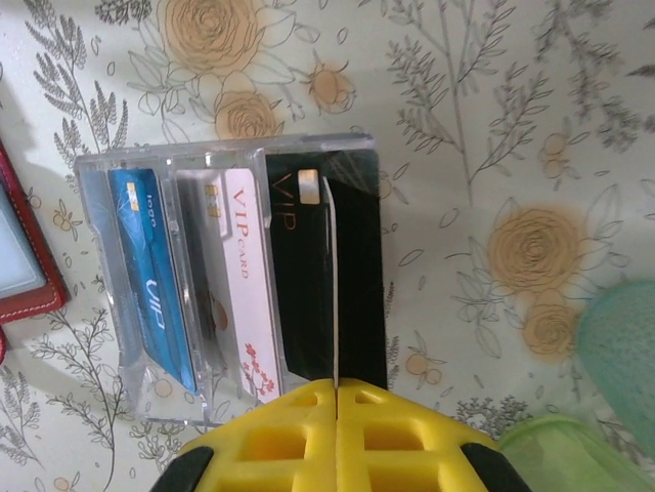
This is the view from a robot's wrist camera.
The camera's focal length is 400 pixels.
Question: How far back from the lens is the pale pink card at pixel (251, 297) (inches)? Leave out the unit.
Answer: 5.4

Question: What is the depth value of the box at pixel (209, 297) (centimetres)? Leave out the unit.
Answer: 16.0

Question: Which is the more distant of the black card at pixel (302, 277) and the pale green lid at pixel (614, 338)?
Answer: pale green lid

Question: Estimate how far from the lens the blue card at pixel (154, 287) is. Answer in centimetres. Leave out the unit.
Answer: 15.9

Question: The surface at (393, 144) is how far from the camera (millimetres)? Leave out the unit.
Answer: 174

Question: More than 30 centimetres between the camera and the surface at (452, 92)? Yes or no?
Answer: No

